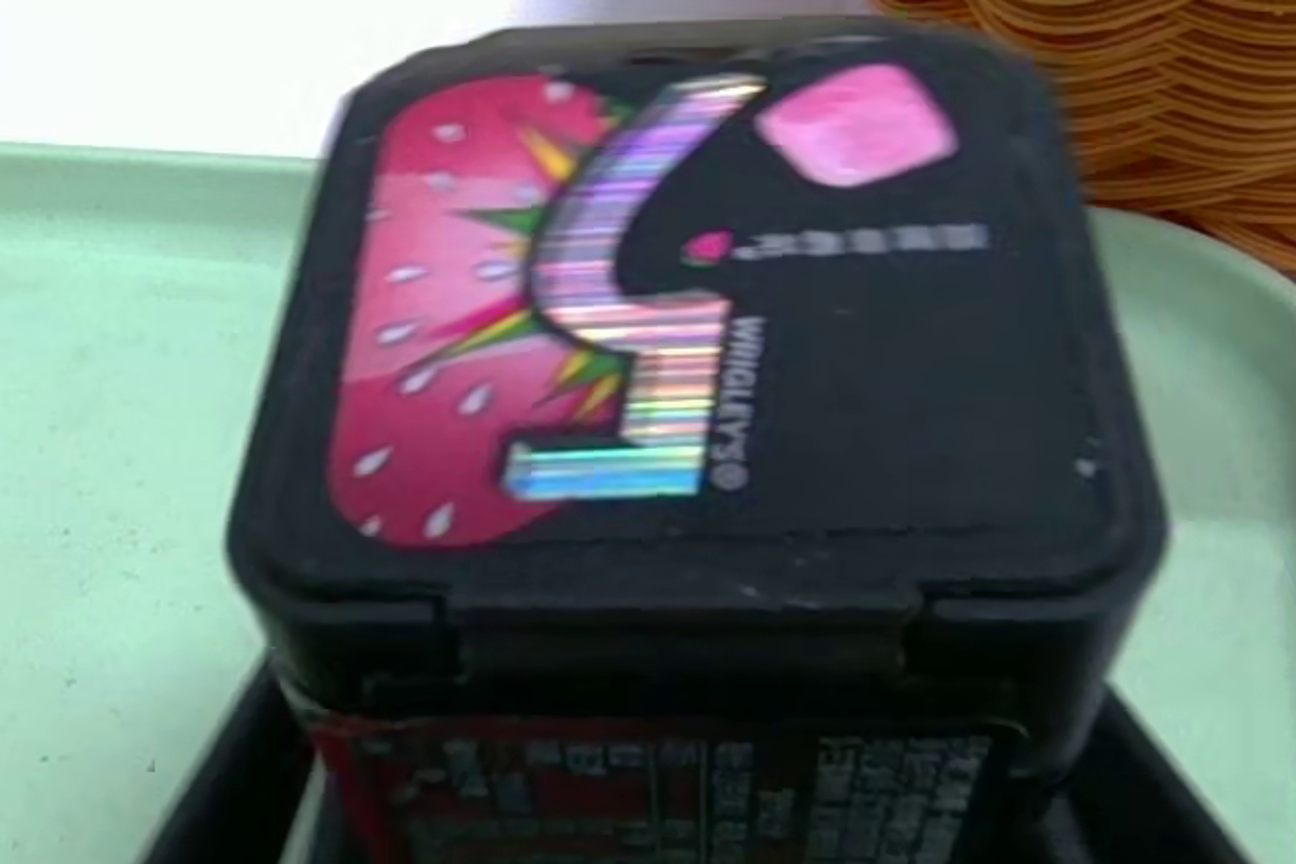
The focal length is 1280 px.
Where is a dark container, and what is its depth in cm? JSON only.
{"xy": [700, 524], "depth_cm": 6.4}
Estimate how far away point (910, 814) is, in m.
0.08
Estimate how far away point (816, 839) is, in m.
0.08
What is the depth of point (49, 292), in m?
0.21
